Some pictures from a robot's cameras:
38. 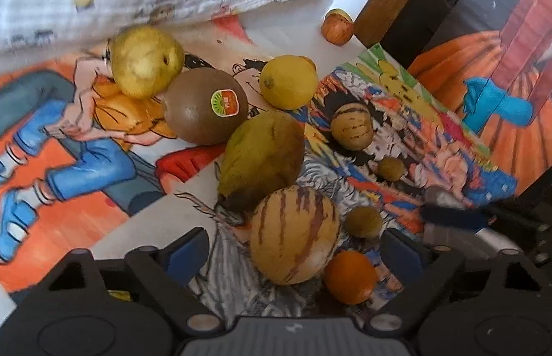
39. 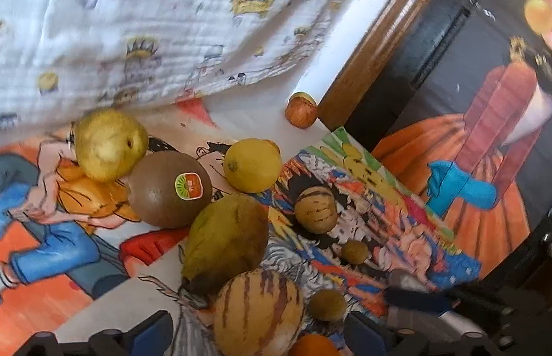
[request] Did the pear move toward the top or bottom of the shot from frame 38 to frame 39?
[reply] Bottom
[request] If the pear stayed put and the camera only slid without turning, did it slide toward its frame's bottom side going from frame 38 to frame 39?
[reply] No
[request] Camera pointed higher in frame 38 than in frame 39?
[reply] No
